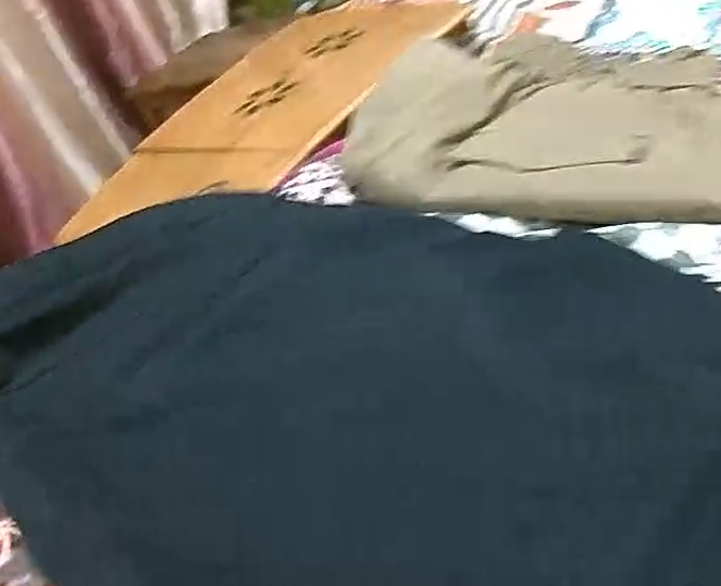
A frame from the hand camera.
Locate any pants and estimate the distance from the camera (centimeters).

(517,458), 19.6 cm

